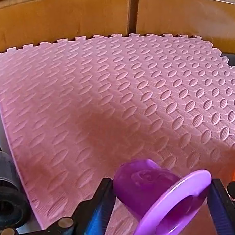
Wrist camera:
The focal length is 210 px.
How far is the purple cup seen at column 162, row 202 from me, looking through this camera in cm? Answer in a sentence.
From the lens, the purple cup seen at column 162, row 202 is about 8.1 cm away.
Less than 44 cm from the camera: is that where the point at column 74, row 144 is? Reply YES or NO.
YES
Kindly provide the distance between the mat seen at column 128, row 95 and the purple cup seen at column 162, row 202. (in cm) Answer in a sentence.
A string stretched from the mat seen at column 128, row 95 to the purple cup seen at column 162, row 202 would measure 25.1 cm.
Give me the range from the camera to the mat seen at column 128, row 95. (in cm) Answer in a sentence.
The z-distance from the camera to the mat seen at column 128, row 95 is 32.1 cm.
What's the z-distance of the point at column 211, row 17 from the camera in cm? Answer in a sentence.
By my estimate, the point at column 211, row 17 is 49.1 cm from the camera.
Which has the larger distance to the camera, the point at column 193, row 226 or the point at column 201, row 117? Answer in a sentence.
Of the point at column 193, row 226 and the point at column 201, row 117, the one with the larger depth is the point at column 201, row 117.
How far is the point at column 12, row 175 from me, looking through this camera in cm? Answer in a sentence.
The point at column 12, row 175 sits 17.4 cm from the camera.
